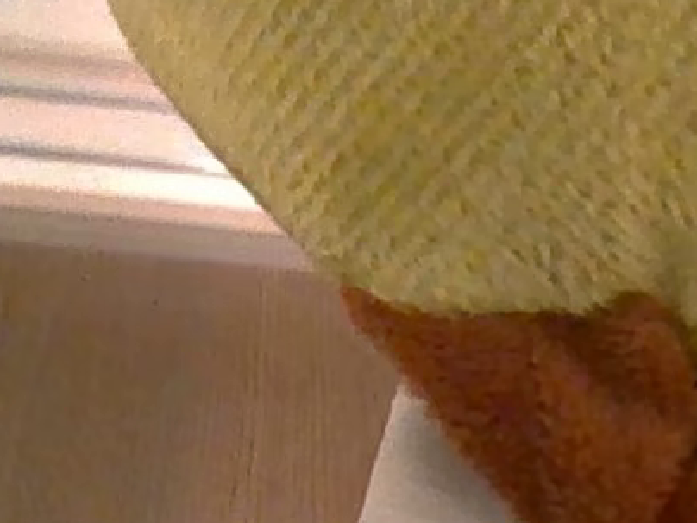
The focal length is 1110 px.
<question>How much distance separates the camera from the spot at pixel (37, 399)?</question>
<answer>713 mm.</answer>
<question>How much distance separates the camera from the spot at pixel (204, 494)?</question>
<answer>689 mm.</answer>
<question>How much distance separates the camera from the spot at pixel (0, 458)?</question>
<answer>700 mm.</answer>
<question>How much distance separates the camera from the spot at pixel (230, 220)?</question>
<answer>690 mm.</answer>
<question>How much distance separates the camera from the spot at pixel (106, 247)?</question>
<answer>747 mm.</answer>
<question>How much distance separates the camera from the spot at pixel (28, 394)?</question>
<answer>714 mm.</answer>
